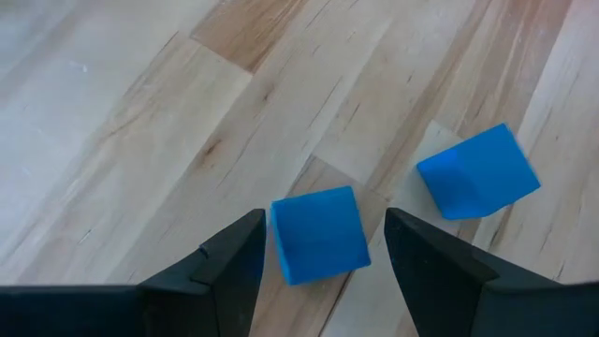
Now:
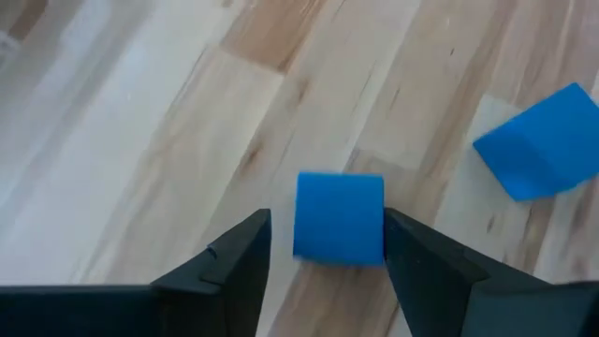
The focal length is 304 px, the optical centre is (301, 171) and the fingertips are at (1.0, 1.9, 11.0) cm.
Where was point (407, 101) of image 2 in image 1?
[364, 117]
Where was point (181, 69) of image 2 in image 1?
[146, 52]
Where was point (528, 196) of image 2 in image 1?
[459, 216]
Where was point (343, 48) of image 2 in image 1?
[311, 58]
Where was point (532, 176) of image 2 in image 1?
[462, 199]
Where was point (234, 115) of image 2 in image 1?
[197, 106]
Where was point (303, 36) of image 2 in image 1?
[275, 41]
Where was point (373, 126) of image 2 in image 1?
[331, 136]
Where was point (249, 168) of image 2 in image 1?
[207, 159]
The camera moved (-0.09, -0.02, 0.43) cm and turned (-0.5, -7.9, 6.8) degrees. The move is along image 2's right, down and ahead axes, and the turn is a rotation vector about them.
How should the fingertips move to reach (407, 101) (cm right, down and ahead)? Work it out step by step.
In image 1: (364, 117)
Lens distortion: small
With the camera's turn undone = (364, 117) rotated by (0.5, 7.9, -6.8) degrees = (402, 102)
Disparity in x = 402 − 407 = -5 px, too small to triangulate
Estimated depth ≈ 14.1 cm
Right of the camera = (x − centre x) × depth ÷ focal length = (407 − 301) × 14.1 ÷ 304 = 4.9 cm
Down from the camera = (y − centre y) × depth ÷ focal length = (101 − 171) × 14.1 ÷ 304 = -3.2 cm
Offset = (right, down, depth) − fingertips = (4.9, -3.2, 14.1) − (1.0, 1.9, 11.0) = (3.9, -5.1, 3.1) cm
Would closing now pinch that exact spot? no
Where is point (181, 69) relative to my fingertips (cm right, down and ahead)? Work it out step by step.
In image 1: (146, 52)
Lens distortion: small
With the camera's turn undone = (146, 52) rotated by (0.5, 7.9, -6.8) degrees = (183, 72)
Disparity in y = 72 − 69 = 3 px, too small to triangulate
Estimated depth ≈ 15.0 cm
Right of the camera = (x − centre x) × depth ÷ focal length = (181 − 301) × 15.0 ÷ 304 = -5.9 cm
Down from the camera = (y − centre y) × depth ÷ focal length = (69 − 171) × 15.0 ÷ 304 = -5.0 cm
Offset = (right, down, depth) − fingertips = (-5.9, -5.0, 15.0) − (1.0, 1.9, 11.0) = (-6.9, -6.9, 4.0) cm
Would closing now pinch that exact spot? no
